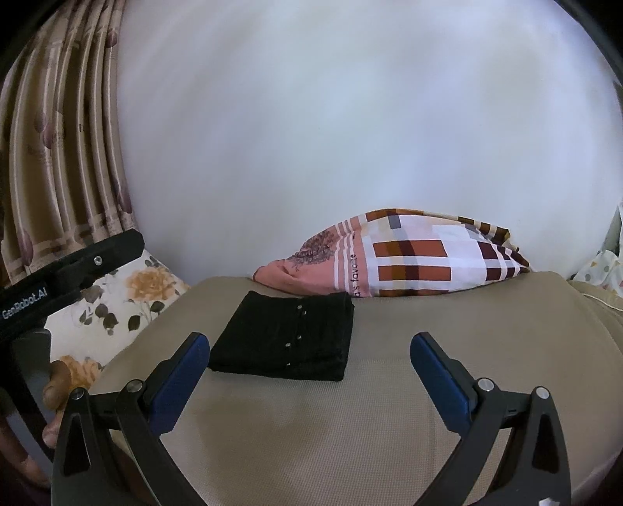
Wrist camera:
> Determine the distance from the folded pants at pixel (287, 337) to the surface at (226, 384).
around 14.8 cm
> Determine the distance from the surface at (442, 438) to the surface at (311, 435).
around 17.7 cm
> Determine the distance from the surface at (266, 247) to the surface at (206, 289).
around 24.9 cm
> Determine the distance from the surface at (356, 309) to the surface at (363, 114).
around 51.7 cm
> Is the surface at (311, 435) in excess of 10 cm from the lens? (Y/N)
Y
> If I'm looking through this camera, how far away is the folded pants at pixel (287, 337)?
around 43.5 cm
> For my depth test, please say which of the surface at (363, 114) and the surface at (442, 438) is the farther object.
the surface at (363, 114)
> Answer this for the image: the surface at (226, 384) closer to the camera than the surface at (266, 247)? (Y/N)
Y
